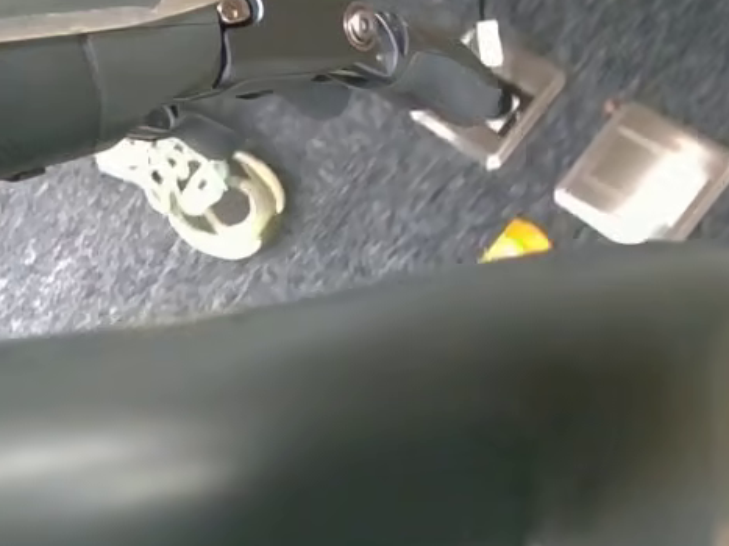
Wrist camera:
Compute the depth of the pale shoe seen at [203, 194] in camera coordinates. Round it. 0.72 m.
Looking at this photo, what's the depth of the spot at [327, 230]? Round it. 0.72 m.
Depth estimate for the spot at [205, 214], please. Round it. 0.72 m.
Which one is farther, camera-wise: the spot at [197, 284] or the spot at [709, 223]? The spot at [197, 284].
how far away is the spot at [327, 230] from the pale shoe seen at [203, 194]
Round it. 0.14 m.
What is the distance between the camera and the spot at [720, 220]? Round it. 0.63 m.
